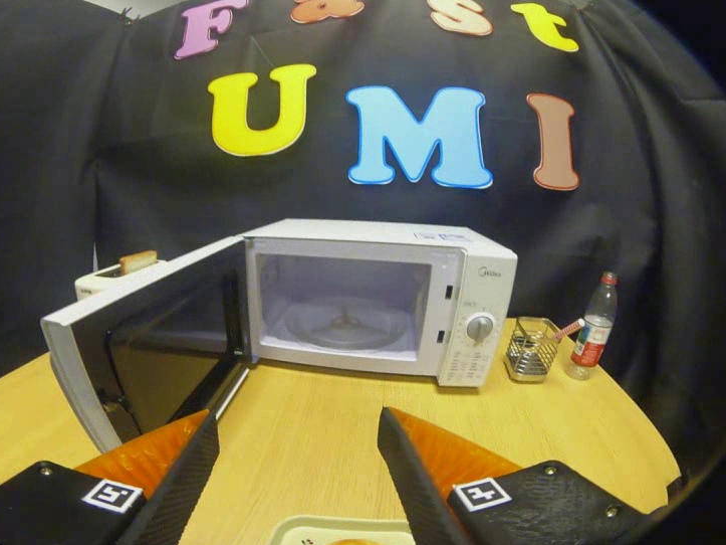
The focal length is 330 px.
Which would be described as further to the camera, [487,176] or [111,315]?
[487,176]

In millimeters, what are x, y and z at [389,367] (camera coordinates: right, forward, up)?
(43, 474, -161)

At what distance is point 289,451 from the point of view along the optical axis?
0.303 metres

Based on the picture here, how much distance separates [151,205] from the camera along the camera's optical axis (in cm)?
80.2

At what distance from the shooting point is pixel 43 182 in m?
0.561

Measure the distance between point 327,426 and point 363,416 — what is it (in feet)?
0.159

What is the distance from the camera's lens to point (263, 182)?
0.791m

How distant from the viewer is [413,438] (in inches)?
4.47

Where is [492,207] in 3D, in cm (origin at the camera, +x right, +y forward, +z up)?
(31.7, 74.1, 17.8)

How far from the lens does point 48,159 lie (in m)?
0.558

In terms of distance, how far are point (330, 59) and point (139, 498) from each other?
977 millimetres

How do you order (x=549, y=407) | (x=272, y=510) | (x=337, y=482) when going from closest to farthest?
(x=272, y=510) → (x=337, y=482) → (x=549, y=407)

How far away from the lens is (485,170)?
722mm

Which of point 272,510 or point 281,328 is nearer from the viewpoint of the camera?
point 272,510

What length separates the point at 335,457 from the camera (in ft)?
0.988

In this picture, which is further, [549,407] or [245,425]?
[549,407]

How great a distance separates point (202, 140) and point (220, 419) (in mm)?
812

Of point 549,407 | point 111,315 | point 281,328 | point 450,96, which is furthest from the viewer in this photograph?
point 450,96

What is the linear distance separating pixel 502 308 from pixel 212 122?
2.851 ft

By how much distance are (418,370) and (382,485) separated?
0.226 metres

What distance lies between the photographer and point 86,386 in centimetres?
14.3

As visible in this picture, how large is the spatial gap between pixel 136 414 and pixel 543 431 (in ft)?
1.520

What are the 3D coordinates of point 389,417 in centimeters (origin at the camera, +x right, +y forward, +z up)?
(1.4, 13.2, -7.3)
